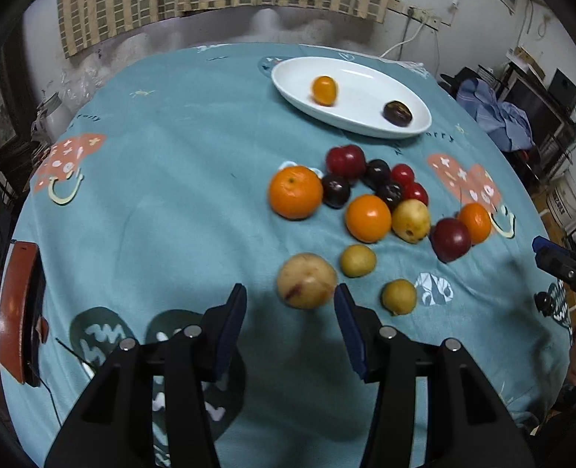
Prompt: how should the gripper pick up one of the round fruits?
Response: Close gently around its middle so it doesn't bruise or roll away.

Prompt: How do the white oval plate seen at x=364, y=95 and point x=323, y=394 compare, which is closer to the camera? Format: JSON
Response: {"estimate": "point x=323, y=394"}

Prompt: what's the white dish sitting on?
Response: the blue patterned tablecloth

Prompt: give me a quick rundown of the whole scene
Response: A table covered with a blue patterned cloth has loose round fruit in orange, yellow, red and dark colours spread across it. A white dish at the far end holds a couple of pieces. The black gripper fingers reach in from the bottom of the view.

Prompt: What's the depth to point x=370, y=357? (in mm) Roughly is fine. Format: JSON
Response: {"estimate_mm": 68}

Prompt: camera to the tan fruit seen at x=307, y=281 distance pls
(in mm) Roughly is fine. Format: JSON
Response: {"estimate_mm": 142}

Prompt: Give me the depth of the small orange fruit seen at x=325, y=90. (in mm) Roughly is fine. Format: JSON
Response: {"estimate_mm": 266}

